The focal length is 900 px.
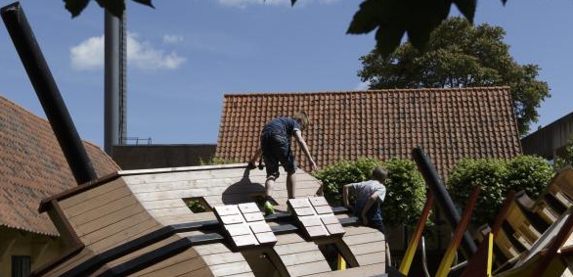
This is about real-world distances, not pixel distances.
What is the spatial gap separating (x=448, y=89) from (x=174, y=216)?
71.7 ft

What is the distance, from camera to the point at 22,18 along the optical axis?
8.37 meters

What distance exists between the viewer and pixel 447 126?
1052 inches

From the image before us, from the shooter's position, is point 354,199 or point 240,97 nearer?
point 354,199

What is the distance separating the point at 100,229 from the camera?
7142 mm

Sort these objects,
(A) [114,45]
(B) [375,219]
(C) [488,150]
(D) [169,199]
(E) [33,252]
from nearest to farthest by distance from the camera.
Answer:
(D) [169,199] < (B) [375,219] < (E) [33,252] < (C) [488,150] < (A) [114,45]

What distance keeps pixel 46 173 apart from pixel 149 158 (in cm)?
1243

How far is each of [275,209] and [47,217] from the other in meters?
13.1

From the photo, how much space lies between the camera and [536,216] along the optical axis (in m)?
11.5

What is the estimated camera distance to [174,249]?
681cm

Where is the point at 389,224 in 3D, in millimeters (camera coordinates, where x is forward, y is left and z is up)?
(22086, -2535, -2114)

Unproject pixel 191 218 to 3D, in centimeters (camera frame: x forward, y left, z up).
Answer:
(724, 76, -64)

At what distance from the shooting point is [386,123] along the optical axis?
1069 inches

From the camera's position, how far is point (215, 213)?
23.9ft

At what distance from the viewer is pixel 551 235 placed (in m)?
8.66

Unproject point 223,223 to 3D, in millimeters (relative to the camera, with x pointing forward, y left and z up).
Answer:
(7172, 500, -676)

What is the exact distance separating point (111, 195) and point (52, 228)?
42.2 ft

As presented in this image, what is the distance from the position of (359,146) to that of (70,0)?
23673 mm

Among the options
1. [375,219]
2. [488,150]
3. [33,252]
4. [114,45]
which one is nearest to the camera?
[375,219]

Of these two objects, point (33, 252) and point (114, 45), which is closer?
point (33, 252)

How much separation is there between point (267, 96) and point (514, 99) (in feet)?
46.0

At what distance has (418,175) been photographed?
22038mm
